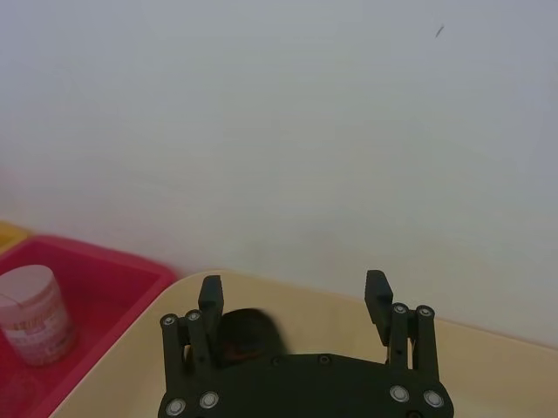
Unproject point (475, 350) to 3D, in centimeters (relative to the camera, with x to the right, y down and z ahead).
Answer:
(15.0, 10.9, 26.1)

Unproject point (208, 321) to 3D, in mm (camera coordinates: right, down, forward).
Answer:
(-30, 48, 145)

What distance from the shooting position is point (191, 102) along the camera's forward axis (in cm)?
24.8

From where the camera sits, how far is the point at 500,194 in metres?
0.21

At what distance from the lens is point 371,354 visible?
0.972 ft

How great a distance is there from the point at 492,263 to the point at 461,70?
0.440ft

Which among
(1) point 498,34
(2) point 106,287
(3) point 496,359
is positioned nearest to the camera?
(1) point 498,34

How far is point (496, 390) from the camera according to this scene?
267 millimetres

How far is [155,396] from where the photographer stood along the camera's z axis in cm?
28.1

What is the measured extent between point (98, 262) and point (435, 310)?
1.018 ft

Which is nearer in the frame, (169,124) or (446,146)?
(446,146)

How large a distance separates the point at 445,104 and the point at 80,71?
26.3 cm

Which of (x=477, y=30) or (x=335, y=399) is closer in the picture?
(x=335, y=399)

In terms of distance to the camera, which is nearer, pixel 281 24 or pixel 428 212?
pixel 281 24

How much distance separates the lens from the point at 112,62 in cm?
25.1

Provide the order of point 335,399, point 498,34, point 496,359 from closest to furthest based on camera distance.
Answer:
point 335,399 < point 498,34 < point 496,359

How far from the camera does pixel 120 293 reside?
34.8 cm

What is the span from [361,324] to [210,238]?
0.15 meters

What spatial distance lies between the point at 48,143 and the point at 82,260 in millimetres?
118

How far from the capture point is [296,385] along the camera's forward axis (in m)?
0.10

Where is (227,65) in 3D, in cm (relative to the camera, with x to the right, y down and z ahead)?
(-3.5, -9.5, 22.6)

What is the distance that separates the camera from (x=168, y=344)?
0.14 metres

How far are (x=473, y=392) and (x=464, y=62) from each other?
0.826ft
